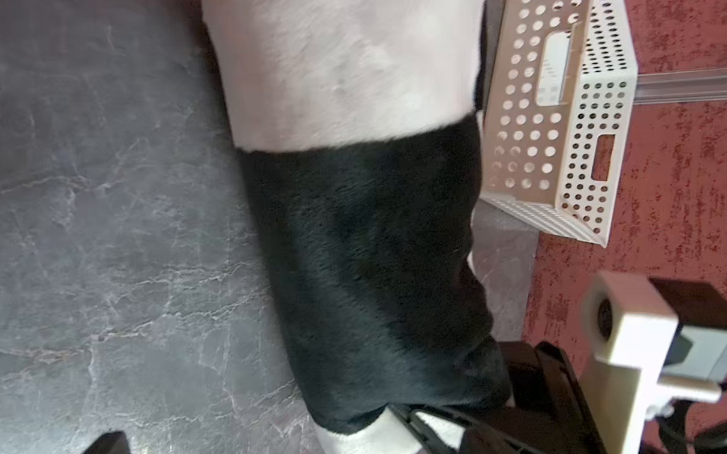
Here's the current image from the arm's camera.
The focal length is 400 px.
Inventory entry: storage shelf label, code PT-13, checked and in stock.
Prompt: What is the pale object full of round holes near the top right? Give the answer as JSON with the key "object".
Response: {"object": "plastic basket"}

Prompt: Estimate the distance from the camera to the spot at pixel [246, 376]. (Unit: centimetres) Round it.
Response: 23

Prompt: Are the camera and the spot at [360, 173] separated by more than 36 centimetres?
Response: No

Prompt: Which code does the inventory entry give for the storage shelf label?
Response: The code given for the storage shelf label is PT-13.

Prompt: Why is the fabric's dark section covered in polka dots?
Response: The dark section of the fabric has no polka dots; it is a plain dark colour.

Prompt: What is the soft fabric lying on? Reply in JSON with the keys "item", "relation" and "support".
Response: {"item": "soft fabric", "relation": "on", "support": "grey marbled surface"}

Prompt: How much deeper does the spot at pixel [207, 326] sit in the image than the spot at pixel [16, 235] (centimetres)? Round it.
Response: 7

Prompt: What distance separates the spot at pixel [246, 376] from the spot at [360, 173] (centimetres)? Round it.
Response: 13

